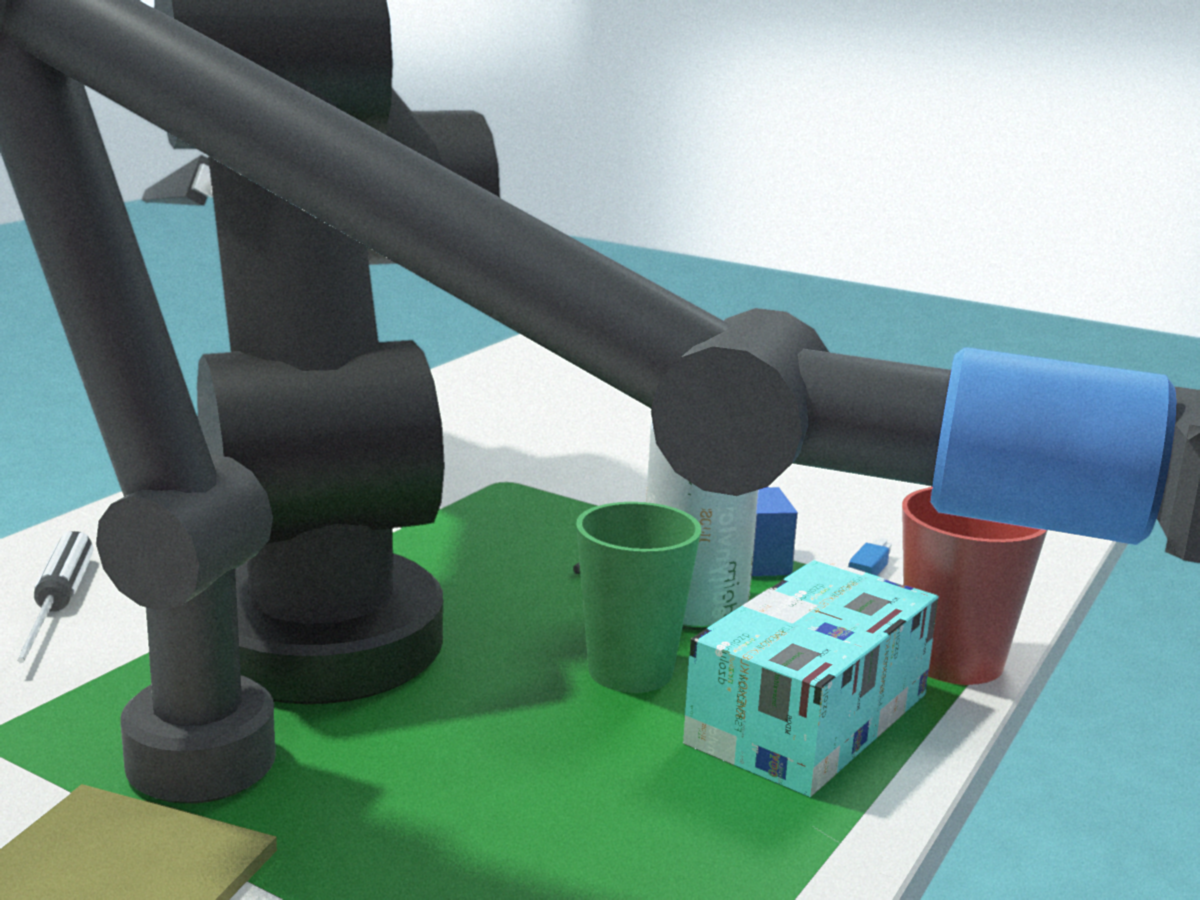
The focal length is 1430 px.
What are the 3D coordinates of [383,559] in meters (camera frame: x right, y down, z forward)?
(-0.118, 0.060, 0.779)

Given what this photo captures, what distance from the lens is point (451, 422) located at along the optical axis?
118.2cm

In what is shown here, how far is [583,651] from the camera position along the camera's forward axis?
32.30 inches

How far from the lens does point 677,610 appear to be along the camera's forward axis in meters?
0.77

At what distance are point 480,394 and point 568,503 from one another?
0.26 metres

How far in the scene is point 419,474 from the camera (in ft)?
2.44

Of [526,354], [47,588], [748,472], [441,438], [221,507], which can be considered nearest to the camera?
[748,472]

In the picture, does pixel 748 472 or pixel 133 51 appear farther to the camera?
pixel 133 51

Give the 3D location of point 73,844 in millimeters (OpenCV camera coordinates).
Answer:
(-229, 171, 622)

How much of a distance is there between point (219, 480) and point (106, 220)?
12.4cm

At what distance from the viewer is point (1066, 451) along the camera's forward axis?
0.46 meters

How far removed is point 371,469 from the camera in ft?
2.40

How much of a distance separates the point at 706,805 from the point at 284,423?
0.915 ft

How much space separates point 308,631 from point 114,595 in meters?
0.18

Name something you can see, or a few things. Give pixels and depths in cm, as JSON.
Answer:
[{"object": "box", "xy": [808, 673], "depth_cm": 68.1}, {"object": "cup", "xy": [968, 585], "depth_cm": 77.3}]

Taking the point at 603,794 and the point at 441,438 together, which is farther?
the point at 441,438

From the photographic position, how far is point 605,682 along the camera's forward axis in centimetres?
78.2

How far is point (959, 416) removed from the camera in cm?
47.1
